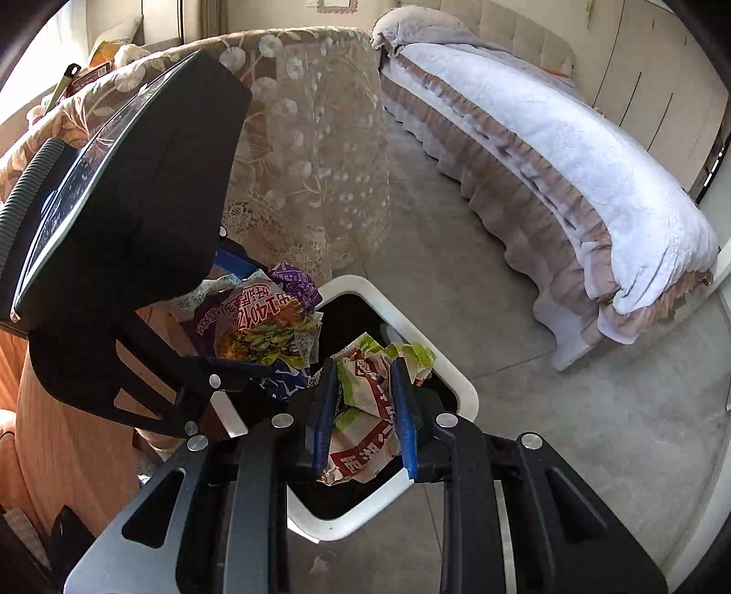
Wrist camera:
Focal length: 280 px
How far is point [402, 276] from where the picture was taken? Write numbers in words.
Answer: Sixty-nine centimetres.
Which sits further from the lens, point [256, 339] or point [408, 284]?
Answer: Point [408, 284].
Range to point [482, 193]? Write numbers in words.
Answer: Seventy-eight centimetres.
Guess how far point [304, 91] is from the lens. Write numbers in words.
Answer: Twenty centimetres.
Please tell me the depth of point [505, 236] as seen from the camera. Write numbers in words.
Answer: Seventy-one centimetres.
Measure how far point [482, 193] and point [402, 276] are from each other. Write numbers in words.
Answer: Forty centimetres.
